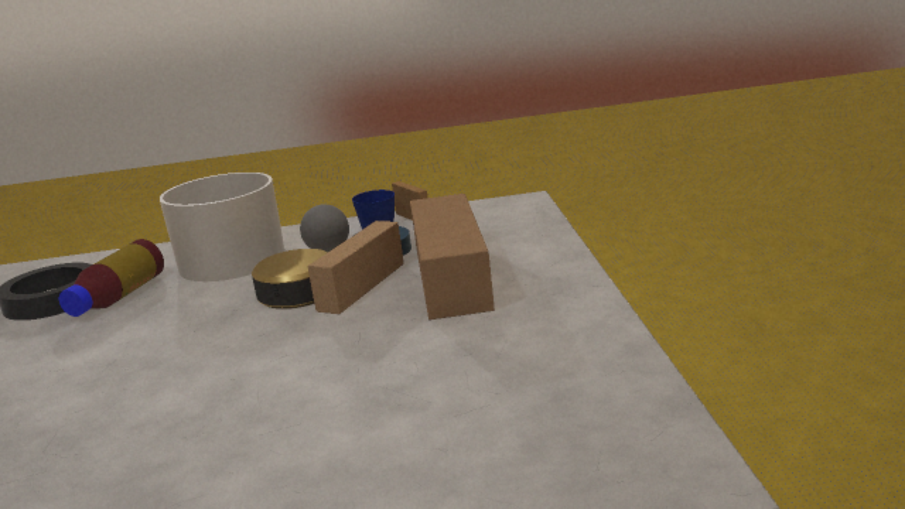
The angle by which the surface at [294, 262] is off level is 0 deg.
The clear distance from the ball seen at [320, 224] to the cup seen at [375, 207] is 3.6cm.
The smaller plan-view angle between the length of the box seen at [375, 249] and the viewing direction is 28 deg.
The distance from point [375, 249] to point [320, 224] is 11.3cm.
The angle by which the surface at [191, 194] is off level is 90 deg.
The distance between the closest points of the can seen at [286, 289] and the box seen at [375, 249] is 0.5cm.
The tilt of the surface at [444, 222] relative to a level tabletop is 0 deg.
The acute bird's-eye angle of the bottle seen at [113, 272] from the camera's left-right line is 72 deg.
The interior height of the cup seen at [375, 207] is 3.5cm.
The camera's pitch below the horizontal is 21 deg.
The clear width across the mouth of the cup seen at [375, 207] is 5.2cm.
